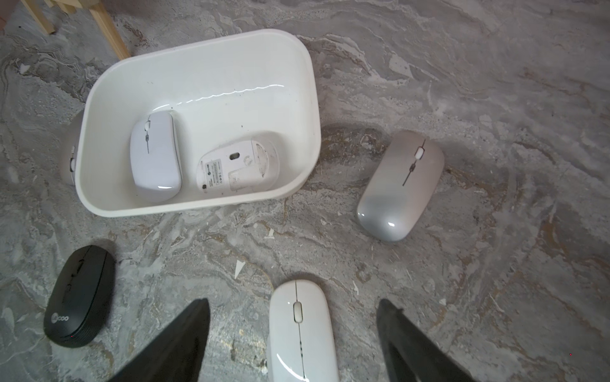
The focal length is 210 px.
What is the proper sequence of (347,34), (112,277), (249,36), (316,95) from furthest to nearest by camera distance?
1. (347,34)
2. (112,277)
3. (249,36)
4. (316,95)

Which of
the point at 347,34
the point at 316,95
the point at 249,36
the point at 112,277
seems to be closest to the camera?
the point at 316,95

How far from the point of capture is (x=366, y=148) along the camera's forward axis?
0.814ft

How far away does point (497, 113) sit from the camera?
0.24 m

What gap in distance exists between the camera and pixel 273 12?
0.31 m

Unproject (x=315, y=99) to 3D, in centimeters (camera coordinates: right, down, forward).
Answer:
(2.1, -7.6, 19.7)

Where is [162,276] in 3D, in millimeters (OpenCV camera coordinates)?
(-151, 95, 247)

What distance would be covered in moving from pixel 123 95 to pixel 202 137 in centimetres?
9.9

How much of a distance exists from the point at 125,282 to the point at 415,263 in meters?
0.33

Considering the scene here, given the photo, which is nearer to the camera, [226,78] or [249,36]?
[249,36]

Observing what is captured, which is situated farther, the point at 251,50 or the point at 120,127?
the point at 120,127

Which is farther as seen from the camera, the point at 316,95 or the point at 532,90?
the point at 532,90

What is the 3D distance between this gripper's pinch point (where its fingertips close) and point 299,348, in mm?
121

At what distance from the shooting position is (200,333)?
87 mm

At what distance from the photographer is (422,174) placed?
0.688 feet

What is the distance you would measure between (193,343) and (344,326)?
6.87 inches

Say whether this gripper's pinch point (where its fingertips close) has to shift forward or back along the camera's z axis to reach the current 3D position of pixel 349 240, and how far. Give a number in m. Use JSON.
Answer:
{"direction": "forward", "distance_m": 0.134}

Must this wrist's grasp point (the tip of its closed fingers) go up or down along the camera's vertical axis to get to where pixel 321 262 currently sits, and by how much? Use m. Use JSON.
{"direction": "down", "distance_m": 0.023}

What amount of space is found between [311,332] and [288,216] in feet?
0.35

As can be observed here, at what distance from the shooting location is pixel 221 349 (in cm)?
22.2

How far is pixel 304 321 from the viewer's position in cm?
19.4

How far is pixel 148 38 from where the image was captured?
333mm

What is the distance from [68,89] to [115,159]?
193mm

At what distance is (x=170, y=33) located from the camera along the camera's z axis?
1.080ft

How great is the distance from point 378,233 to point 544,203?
0.17 meters

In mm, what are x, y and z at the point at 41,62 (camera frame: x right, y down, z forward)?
(-421, -197, 355)

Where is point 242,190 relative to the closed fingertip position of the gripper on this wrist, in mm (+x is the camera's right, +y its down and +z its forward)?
(-54, -49, 129)
